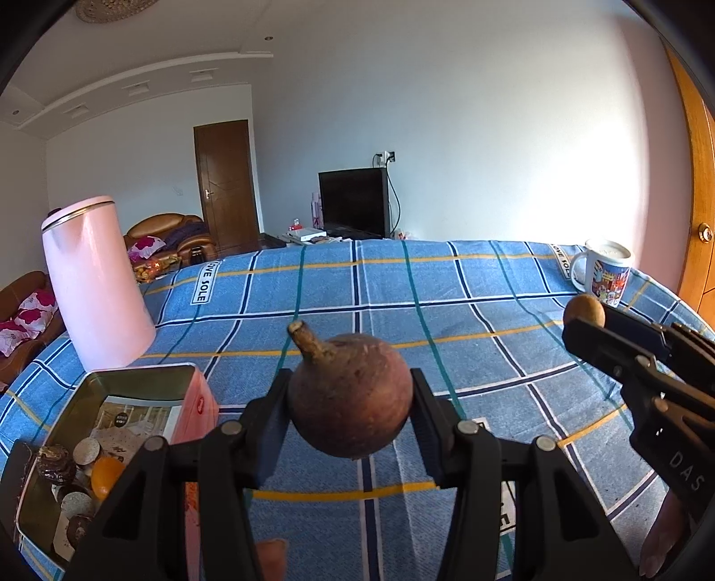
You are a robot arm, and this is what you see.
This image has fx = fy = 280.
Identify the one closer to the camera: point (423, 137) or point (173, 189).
point (423, 137)
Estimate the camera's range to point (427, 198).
about 1.46 m
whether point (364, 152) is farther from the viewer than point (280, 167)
nope
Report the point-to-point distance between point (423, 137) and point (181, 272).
about 1.46 m
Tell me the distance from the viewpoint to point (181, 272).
about 0.41 m
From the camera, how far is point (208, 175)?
about 3.45 m
